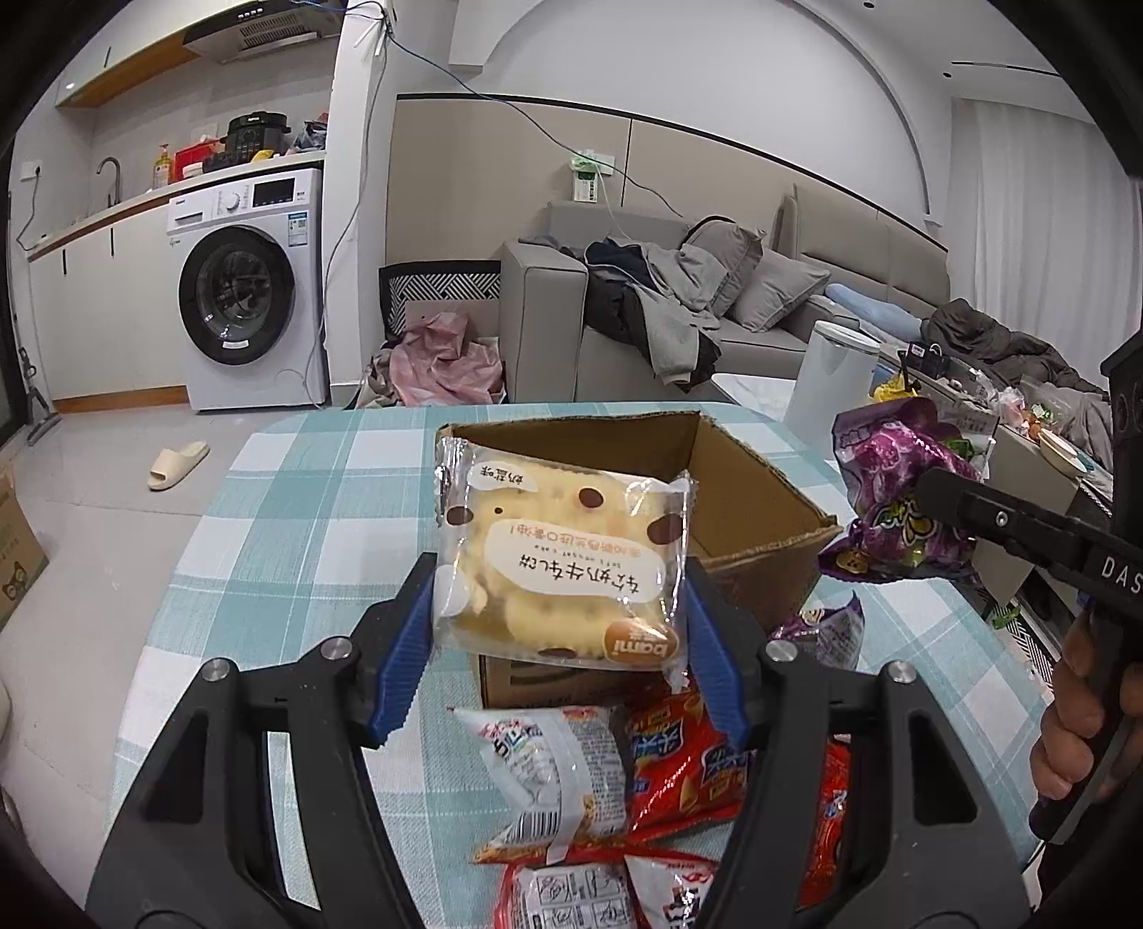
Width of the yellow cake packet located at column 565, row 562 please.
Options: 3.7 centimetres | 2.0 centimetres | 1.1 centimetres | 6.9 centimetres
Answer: 6.9 centimetres
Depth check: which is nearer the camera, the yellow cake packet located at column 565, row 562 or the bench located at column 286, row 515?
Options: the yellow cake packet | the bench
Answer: the yellow cake packet
